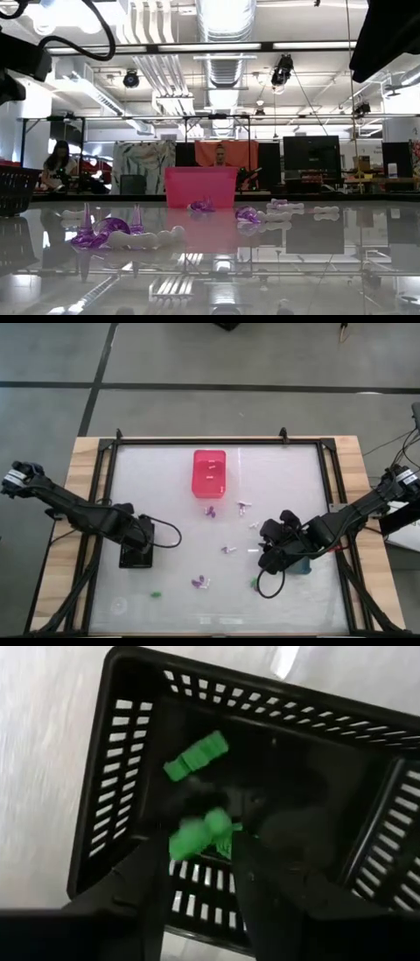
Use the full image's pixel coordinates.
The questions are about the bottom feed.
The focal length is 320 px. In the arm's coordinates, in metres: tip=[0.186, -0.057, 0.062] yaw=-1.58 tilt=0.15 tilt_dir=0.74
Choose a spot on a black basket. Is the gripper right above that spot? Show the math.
Black basket: at (119, 758)
Where the gripper would land: (204, 793)
Offset right in the picture ≈ -0.038 m
Offset up in the picture ≈ 0.025 m
Picture right, in the arm's axes = (cos(yaw), sin(yaw)) = (cos(-1.58), sin(-1.58)) = (-0.009, -1.000)
Picture up, in the arm's axes = (-sin(yaw), cos(yaw)) = (1.000, -0.009)
Move = offset right × picture right + offset up × picture up = -0.038 × (-0.009, -1.000) + 0.025 × (1.000, -0.009) = (0.025, 0.038) m
Target = tip + move = (0.186, -0.057) + (0.025, 0.038) = (0.211, -0.019) m
Length of the move = √(0.025² + 0.038²) = 0.045 m
Lined up (within 0.02 m)? 0.045 ≥ 0.02, so no
